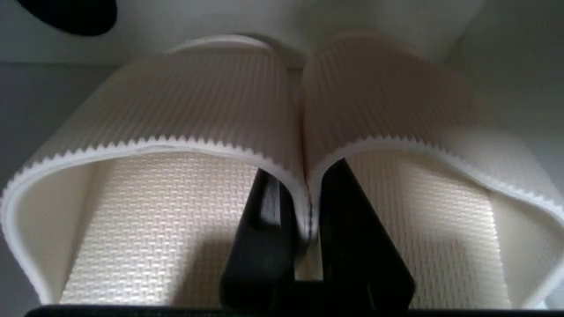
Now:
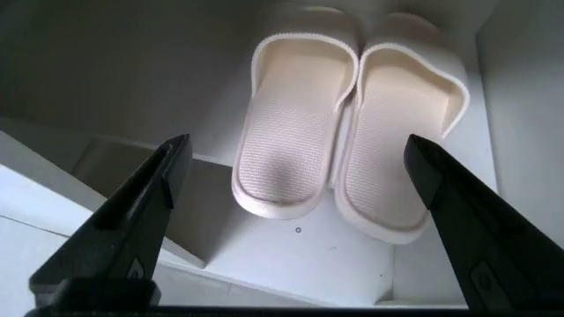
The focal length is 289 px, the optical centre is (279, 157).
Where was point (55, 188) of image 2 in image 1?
out of view
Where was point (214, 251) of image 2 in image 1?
out of view
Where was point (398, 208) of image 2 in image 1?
out of view
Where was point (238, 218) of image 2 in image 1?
out of view
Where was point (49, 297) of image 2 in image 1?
on the gripper
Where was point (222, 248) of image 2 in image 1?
out of view
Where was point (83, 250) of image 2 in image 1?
on the gripper
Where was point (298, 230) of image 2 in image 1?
out of view
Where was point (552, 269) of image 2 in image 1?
on the gripper
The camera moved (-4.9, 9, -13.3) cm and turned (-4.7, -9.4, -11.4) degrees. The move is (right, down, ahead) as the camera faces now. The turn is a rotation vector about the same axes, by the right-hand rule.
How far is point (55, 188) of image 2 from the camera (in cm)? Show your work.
Same point in image 1: out of view, so can't triangulate
Depth by eye ≈ 14.0 cm
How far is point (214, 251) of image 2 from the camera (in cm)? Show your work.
Same point in image 1: out of view, so can't triangulate
Depth by eye ≈ 41.1 cm
